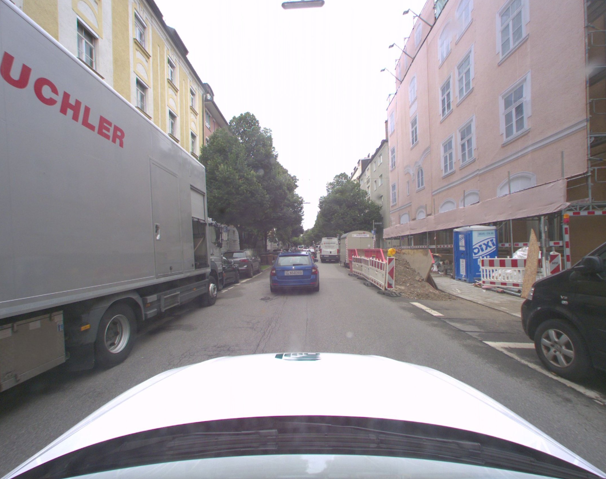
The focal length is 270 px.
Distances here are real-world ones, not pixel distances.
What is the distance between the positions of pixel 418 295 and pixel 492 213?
19.5 feet

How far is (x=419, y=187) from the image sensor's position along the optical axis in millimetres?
20958

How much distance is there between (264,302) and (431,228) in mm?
13413

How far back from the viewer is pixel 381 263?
9749 millimetres

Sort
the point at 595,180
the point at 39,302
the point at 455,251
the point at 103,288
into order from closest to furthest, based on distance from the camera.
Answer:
the point at 39,302, the point at 103,288, the point at 595,180, the point at 455,251

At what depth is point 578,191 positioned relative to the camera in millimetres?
10281

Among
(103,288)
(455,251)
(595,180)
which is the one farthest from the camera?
(455,251)

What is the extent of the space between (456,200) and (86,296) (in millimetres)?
17131

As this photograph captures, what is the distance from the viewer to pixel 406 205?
78.2ft

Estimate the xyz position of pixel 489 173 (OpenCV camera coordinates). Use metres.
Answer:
(8.55, -3.00, 13.08)

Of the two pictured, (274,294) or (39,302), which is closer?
(39,302)

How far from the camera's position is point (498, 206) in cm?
1133

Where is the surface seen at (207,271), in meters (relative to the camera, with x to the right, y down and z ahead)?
(-2.52, 0.84, 7.09)

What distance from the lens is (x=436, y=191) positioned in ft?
60.1

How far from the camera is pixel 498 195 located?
488 inches

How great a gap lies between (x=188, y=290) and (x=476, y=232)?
1091cm

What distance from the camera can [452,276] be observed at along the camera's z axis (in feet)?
42.7

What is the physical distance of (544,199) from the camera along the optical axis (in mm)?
9206

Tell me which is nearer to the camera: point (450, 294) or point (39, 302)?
point (39, 302)

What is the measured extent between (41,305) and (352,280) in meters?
11.3

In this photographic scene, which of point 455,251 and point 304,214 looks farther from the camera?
point 304,214

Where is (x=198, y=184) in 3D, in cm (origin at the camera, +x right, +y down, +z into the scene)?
(-269, -139, 702)

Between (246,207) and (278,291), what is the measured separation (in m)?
11.9
